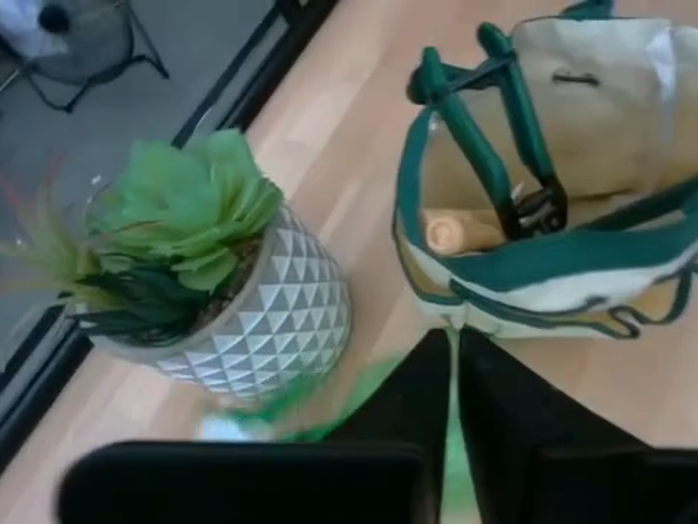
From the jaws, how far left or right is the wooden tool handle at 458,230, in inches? 0.5 in right
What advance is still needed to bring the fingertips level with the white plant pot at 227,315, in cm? 11.9 cm
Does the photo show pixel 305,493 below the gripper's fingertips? yes
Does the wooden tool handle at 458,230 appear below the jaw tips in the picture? no
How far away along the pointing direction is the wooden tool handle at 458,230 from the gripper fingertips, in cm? 9.8 cm
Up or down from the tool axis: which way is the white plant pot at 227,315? down
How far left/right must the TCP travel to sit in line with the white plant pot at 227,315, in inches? 4.0 in left
